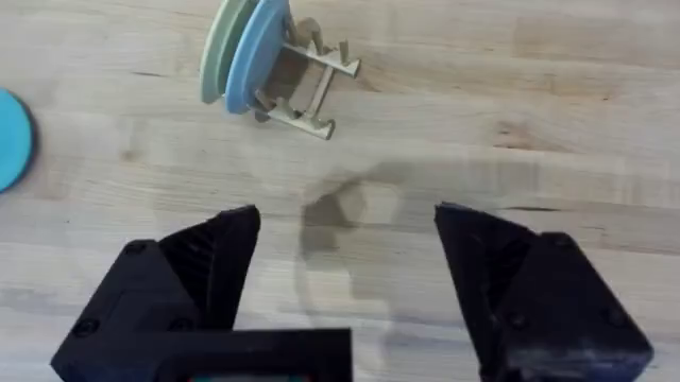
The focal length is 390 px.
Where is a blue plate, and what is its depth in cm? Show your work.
Pixel: (15, 121)
Endpoints: (16, 99), (16, 179)
Span in the image = 179 − 99 = 80 px
Physical span ≈ 8.1 cm
Distance from the camera = focal length × physical span / span in the image = 390 × 8.1 / 80 = 39.5 cm
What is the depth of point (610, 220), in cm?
37.9
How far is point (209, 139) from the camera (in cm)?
39.0
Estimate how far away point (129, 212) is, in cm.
38.9
